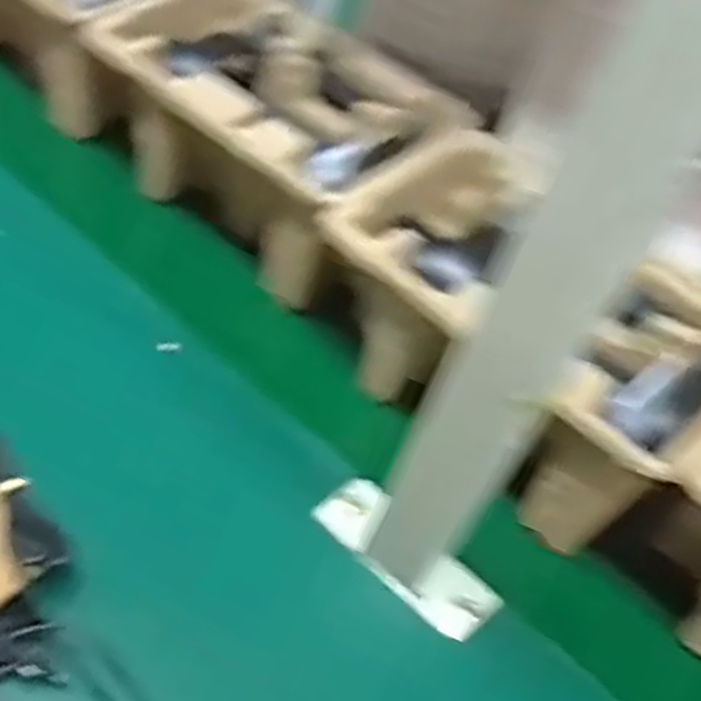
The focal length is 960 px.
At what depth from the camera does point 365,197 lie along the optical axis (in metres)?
0.568

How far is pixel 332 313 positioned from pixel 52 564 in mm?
275

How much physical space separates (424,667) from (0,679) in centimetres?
25.6

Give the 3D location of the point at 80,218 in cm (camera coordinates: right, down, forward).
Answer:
(-20.9, -10.2, 72.3)

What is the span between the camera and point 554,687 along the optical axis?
547mm

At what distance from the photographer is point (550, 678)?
1.806 feet

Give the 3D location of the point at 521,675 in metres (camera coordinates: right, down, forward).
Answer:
(0.094, 0.185, 0.555)

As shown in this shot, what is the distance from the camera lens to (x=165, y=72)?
61.5 cm

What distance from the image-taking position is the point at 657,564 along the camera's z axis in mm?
600

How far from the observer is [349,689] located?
0.574m

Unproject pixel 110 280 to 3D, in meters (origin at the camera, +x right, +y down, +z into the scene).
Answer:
(-0.192, -0.055, 0.746)

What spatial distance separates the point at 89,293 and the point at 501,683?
16.33 inches

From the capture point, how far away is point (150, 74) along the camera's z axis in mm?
613

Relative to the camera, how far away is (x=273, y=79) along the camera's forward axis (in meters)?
0.676

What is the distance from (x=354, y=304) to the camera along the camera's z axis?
25.13 inches
